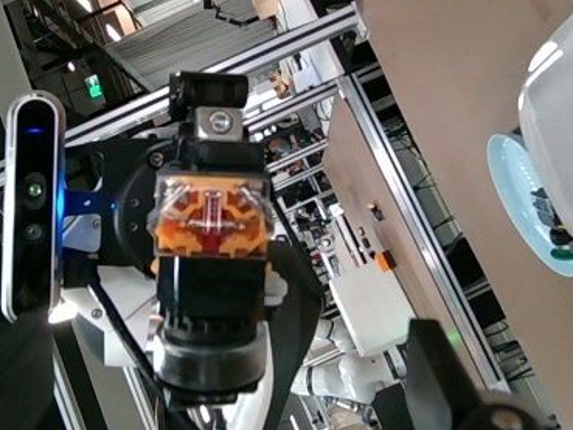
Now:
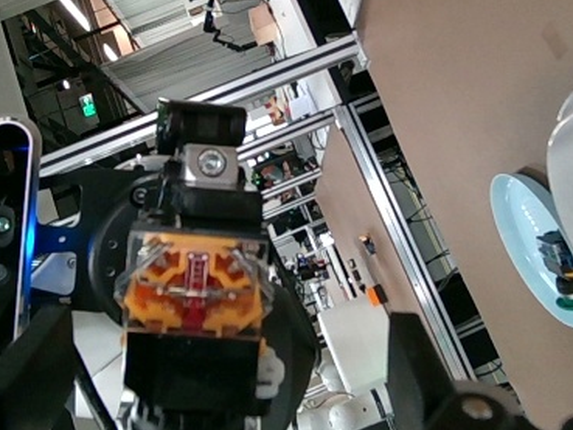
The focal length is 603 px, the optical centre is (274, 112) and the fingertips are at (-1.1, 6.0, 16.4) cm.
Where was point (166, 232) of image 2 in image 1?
[186, 174]
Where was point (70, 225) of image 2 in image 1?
[93, 190]
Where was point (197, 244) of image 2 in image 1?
[212, 183]
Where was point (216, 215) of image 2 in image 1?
[226, 162]
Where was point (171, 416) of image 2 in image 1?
[197, 323]
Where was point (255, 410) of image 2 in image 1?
[263, 315]
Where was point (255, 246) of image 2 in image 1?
[259, 183]
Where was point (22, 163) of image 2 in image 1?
[49, 135]
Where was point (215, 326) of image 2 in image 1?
[229, 249]
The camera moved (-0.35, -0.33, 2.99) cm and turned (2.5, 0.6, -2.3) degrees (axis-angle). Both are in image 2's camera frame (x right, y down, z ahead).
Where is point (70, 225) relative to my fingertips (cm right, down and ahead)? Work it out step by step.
Match in image 1: (93, 190)
Lens distortion: small, but the point shifts too little to triangulate reliably
Estimated depth ≈ 33.5 cm
Right of the camera = (x − centre x) × depth ÷ focal length = (70 − 274) × 33.5 ÷ 603 = -11.3 cm
Down from the camera = (y − centre y) × depth ÷ focal length = (225 − 112) × 33.5 ÷ 603 = 6.3 cm
Offset = (right, down, depth) − fingertips = (-11.3, 6.3, 33.5) − (-1.1, 6.0, 16.4) = (-10.2, 0.3, 17.1) cm
Would the fingertips close on that exact spot? no
